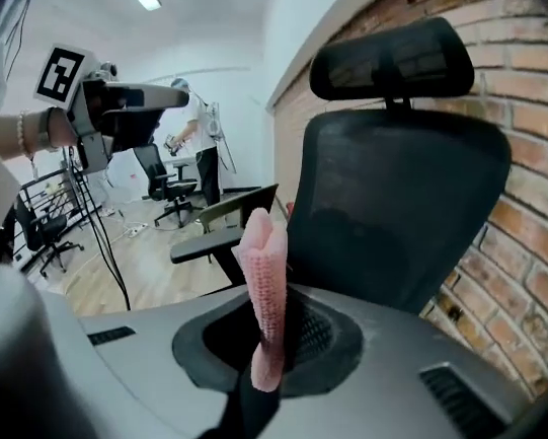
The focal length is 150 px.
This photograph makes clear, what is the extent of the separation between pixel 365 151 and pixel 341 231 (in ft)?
0.692

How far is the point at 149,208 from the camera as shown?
2256 mm

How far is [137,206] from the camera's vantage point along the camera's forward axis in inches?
93.54

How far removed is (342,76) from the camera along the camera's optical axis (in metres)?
0.258

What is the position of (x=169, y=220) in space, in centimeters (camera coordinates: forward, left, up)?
(187.0, 143.3, -3.6)

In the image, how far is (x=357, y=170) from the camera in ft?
1.130

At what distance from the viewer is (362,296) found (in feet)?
1.067

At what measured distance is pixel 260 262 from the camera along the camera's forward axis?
74 millimetres

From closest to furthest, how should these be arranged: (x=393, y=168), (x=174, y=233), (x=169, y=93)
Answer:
(x=169, y=93), (x=393, y=168), (x=174, y=233)

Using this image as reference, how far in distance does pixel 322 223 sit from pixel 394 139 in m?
0.282

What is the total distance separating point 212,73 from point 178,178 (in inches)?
73.40

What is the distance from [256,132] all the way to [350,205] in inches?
100.49

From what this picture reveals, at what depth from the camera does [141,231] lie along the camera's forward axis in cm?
158.7

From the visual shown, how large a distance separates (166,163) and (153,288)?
1.744 meters

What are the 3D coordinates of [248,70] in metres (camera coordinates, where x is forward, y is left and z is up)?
(1.848, 0.416, 2.448)

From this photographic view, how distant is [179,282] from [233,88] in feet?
9.185

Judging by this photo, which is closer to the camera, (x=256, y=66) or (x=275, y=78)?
(x=275, y=78)

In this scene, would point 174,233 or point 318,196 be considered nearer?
point 318,196

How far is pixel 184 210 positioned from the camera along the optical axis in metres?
2.138

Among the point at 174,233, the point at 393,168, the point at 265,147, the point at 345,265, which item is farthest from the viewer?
the point at 265,147

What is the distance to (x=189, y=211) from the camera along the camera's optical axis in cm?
211.5

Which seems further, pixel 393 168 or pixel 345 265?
pixel 345 265

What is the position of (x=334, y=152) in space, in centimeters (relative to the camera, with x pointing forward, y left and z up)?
(39.3, -17.3, 18.7)
